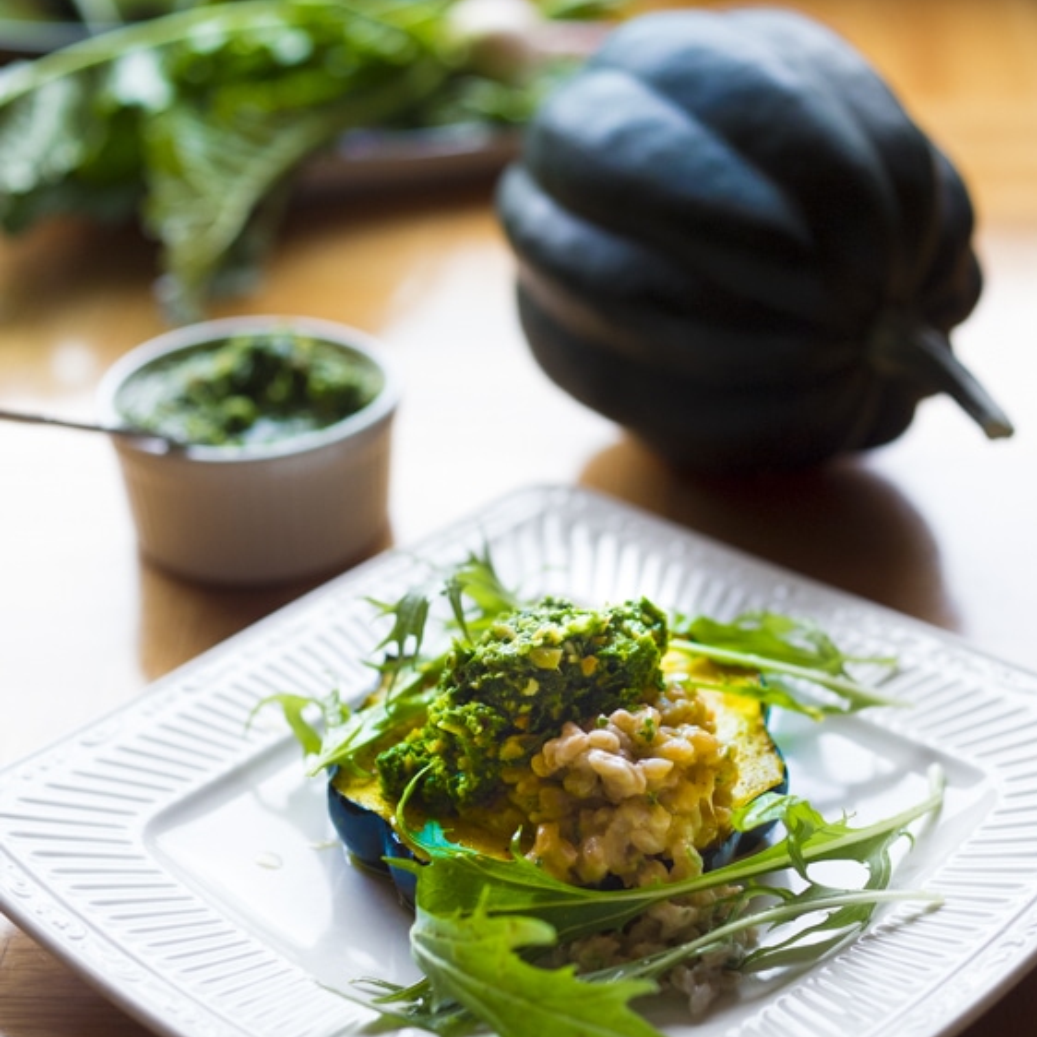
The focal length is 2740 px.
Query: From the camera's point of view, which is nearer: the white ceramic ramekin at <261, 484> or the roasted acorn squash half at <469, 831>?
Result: the roasted acorn squash half
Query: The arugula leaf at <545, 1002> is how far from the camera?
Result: 57.8 centimetres
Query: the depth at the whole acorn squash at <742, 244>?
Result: 75.5 centimetres
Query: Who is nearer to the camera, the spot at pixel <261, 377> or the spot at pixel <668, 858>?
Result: the spot at pixel <668, 858>
